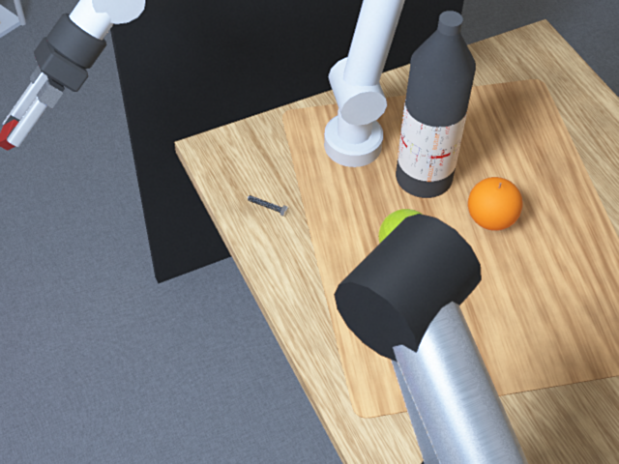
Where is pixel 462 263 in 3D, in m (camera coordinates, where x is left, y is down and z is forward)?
(-0.136, 0.028, 0.886)

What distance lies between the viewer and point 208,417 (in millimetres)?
2080

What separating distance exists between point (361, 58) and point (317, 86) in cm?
63.3

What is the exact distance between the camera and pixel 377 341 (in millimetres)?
903

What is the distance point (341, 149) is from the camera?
1517mm

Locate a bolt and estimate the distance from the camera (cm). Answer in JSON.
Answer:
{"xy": [269, 205], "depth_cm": 148.1}

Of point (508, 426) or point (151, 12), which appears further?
point (151, 12)

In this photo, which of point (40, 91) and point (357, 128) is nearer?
point (40, 91)

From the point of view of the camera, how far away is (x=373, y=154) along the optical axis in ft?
5.019

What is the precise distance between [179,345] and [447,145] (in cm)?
97.5

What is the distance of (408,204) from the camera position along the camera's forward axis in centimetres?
149.9

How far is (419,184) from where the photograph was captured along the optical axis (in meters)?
1.484

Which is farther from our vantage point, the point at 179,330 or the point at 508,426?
the point at 179,330

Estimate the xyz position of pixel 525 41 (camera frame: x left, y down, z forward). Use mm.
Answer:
(-373, -329, 1726)

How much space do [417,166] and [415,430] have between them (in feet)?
1.774

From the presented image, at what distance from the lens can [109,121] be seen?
2.583 meters

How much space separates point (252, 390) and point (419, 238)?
4.252ft

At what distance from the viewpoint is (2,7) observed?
111.09 inches
